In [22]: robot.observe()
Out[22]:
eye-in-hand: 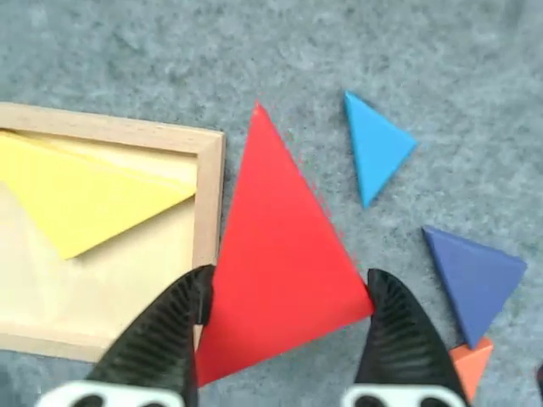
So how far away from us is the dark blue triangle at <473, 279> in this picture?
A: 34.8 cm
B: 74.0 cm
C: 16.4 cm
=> C
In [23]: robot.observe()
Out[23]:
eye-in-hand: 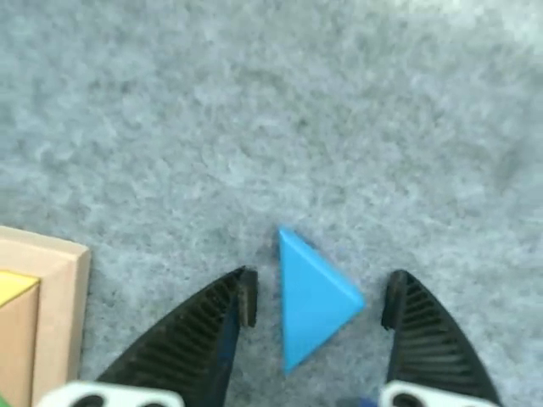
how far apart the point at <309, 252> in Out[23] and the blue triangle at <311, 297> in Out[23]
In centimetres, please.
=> 1.3 cm
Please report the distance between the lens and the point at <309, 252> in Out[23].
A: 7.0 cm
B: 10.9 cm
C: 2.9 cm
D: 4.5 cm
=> B
